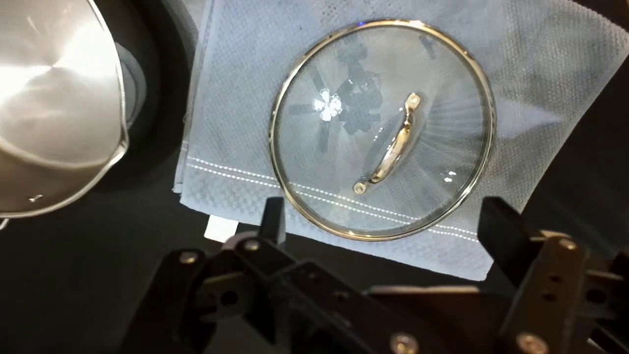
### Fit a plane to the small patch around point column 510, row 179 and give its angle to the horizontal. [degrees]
0°

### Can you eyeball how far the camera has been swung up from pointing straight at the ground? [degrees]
19°

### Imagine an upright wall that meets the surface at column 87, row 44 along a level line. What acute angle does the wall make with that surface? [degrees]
89°

